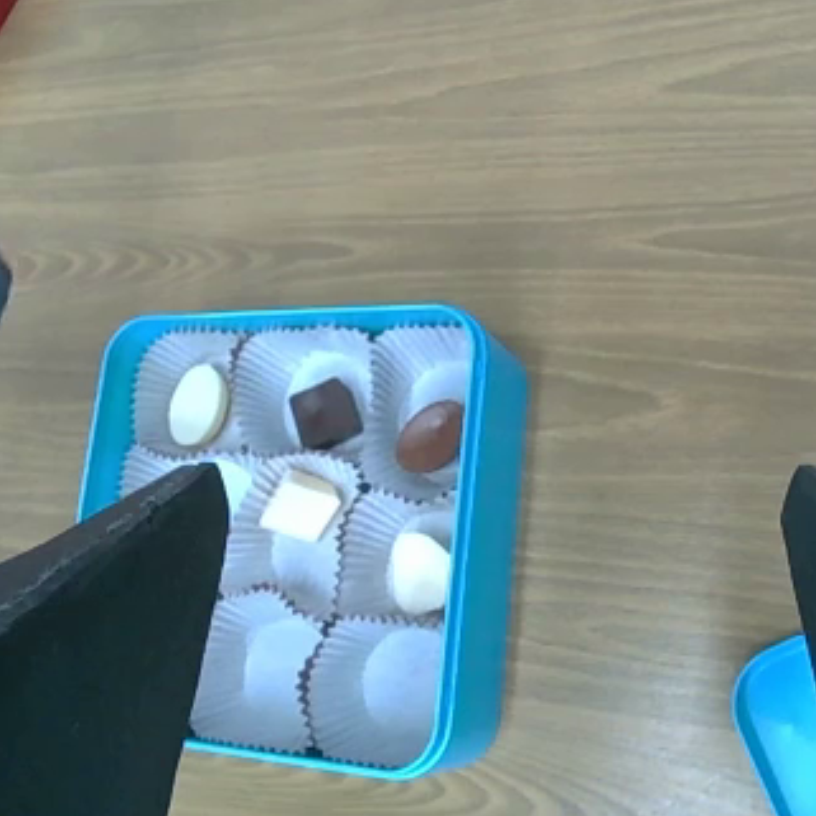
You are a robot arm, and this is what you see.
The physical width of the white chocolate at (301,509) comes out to 28 millimetres.
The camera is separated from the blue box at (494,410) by 400 millimetres.
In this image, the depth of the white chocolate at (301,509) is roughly 439 millimetres.
